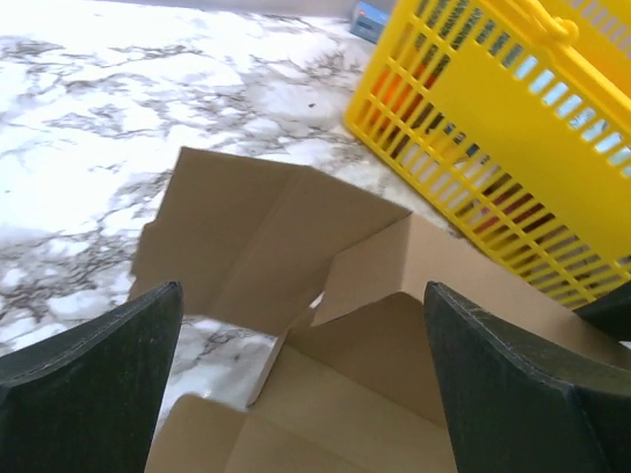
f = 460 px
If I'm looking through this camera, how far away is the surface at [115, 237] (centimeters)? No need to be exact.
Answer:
The depth is 37cm.
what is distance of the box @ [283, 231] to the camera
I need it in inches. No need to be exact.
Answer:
10in.
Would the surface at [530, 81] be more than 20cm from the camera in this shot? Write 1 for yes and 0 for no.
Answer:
1
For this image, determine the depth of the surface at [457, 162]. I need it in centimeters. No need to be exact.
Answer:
Close to 49cm.
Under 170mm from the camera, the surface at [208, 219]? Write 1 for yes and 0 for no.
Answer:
0
